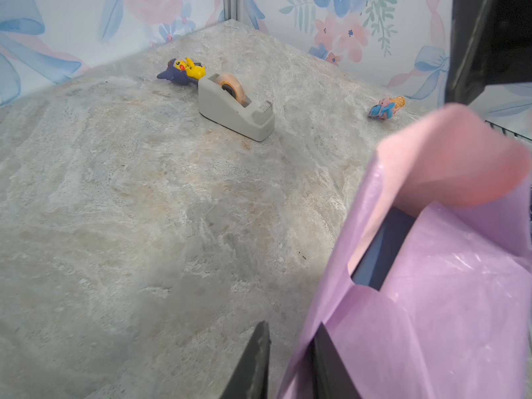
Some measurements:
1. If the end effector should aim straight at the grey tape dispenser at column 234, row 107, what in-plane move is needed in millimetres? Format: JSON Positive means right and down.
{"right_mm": -81, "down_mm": -59}
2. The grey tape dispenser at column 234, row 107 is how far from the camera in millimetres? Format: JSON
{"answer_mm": 335}
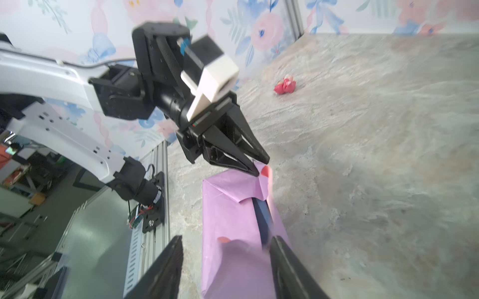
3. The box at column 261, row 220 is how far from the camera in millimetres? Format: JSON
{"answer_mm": 173}
